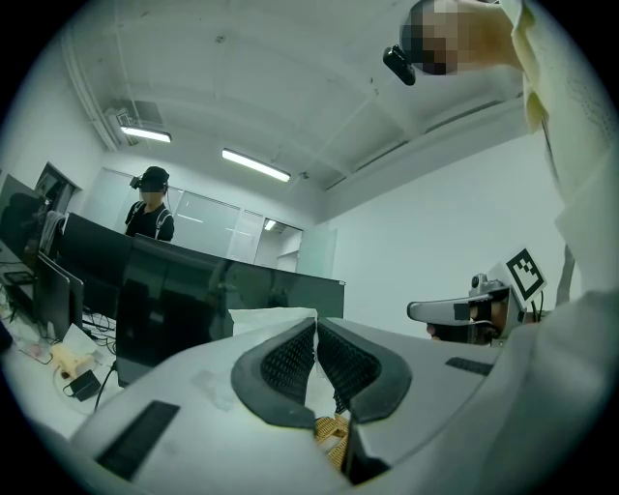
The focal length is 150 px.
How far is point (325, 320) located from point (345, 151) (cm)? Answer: 305.4
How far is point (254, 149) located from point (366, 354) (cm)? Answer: 334.2
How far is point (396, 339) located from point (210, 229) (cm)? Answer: 289.2
